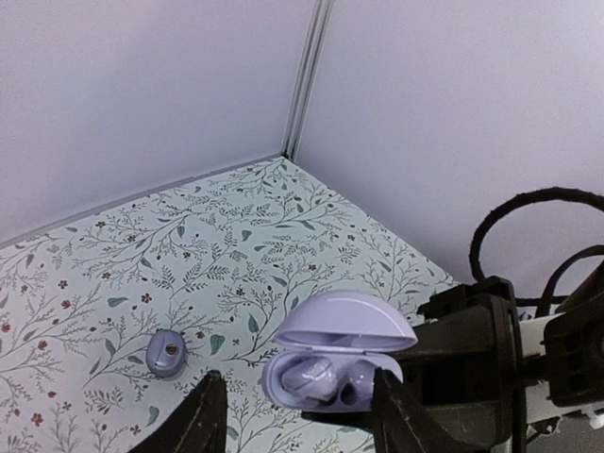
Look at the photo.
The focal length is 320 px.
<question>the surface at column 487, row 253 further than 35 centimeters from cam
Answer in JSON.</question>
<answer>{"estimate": true}</answer>
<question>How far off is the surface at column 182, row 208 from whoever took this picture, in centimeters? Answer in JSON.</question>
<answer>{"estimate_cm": 59.5}</answer>
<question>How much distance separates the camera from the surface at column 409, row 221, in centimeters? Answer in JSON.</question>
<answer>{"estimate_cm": 71.4}</answer>
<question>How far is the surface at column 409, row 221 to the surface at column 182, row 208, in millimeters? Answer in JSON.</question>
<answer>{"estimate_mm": 493}</answer>
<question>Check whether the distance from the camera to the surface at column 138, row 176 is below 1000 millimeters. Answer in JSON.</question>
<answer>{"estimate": true}</answer>
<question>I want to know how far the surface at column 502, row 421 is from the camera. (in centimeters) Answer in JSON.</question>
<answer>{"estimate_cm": 9.8}</answer>
